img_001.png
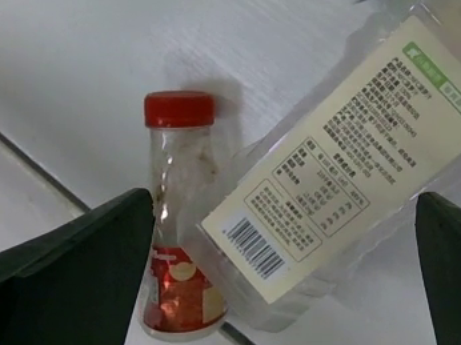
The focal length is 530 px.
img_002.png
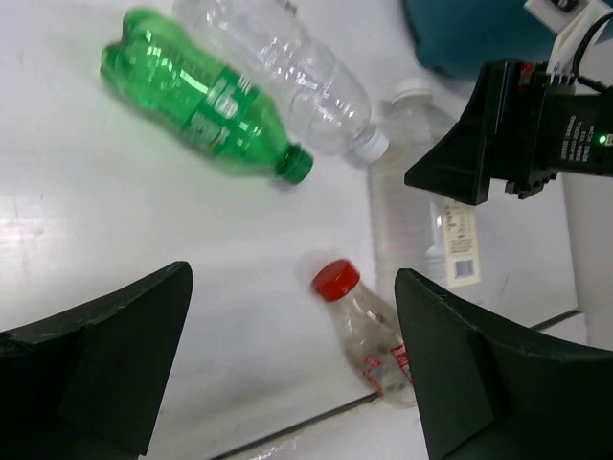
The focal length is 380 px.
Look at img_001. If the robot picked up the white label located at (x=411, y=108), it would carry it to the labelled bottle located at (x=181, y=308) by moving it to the left in the frame.
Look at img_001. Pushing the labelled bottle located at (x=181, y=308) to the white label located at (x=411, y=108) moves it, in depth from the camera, closer
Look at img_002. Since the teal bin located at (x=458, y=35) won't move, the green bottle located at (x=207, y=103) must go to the right in the image to meet it.
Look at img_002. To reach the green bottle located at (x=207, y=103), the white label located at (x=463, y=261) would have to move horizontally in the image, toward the left.
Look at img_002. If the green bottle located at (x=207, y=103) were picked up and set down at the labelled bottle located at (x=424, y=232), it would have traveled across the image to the right.
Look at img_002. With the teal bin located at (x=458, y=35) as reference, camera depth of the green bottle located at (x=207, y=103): closer.
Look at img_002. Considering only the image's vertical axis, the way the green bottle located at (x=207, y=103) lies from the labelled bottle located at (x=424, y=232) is up.
